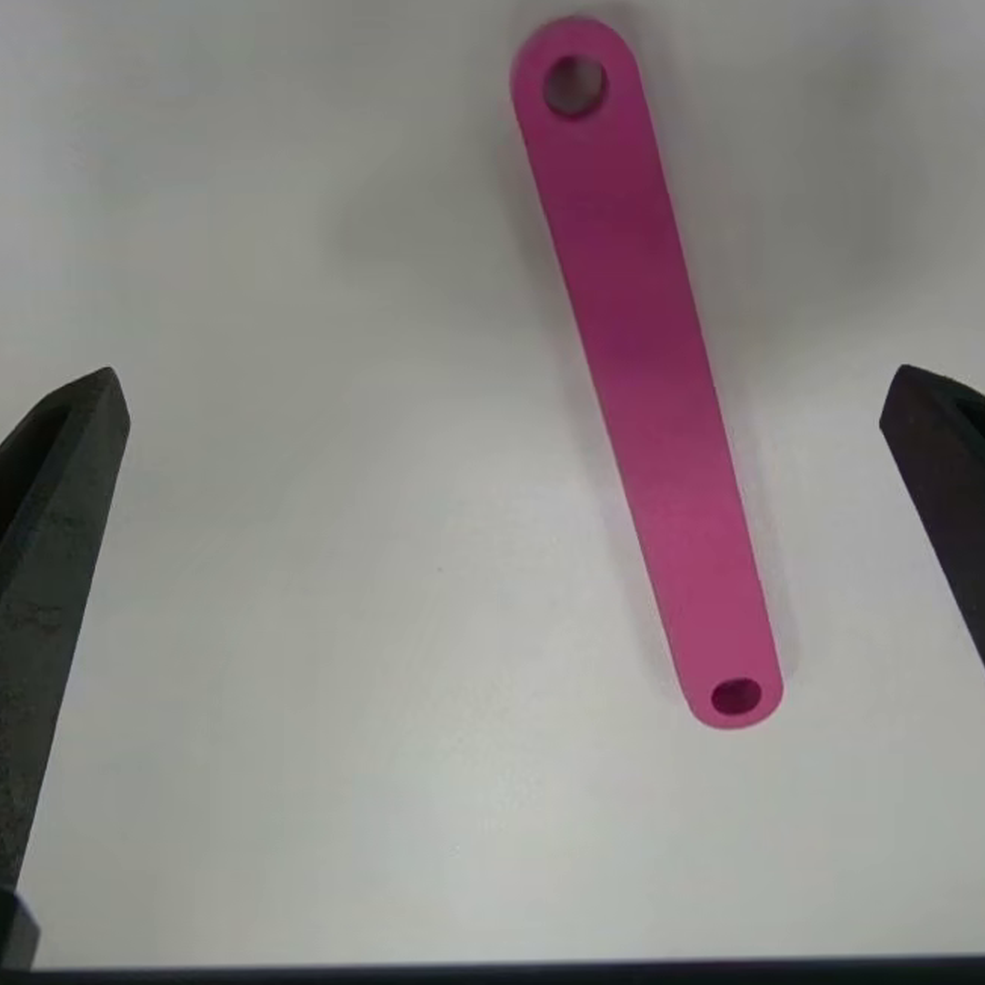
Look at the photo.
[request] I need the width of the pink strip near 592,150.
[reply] about 1.8 centimeters
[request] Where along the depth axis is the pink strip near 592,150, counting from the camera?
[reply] about 13.7 centimeters
